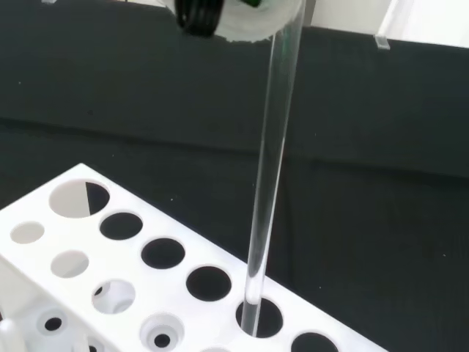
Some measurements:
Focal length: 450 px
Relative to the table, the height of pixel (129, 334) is 9.0 cm.
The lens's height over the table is 26.5 cm.
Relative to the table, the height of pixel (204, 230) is 0.0 cm.
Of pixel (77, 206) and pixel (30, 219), pixel (77, 206) is lower.
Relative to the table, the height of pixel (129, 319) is 9.0 cm.
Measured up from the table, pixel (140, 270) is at 8.9 cm.
